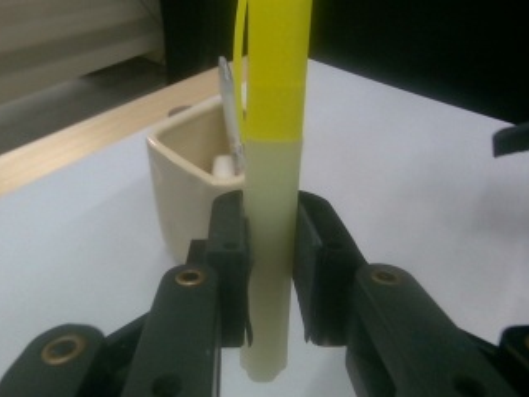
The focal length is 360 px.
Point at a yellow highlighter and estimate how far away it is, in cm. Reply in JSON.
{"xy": [270, 123], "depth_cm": 8.4}
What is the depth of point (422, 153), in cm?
40.9
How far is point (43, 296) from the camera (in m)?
0.259
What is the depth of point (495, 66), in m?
0.664
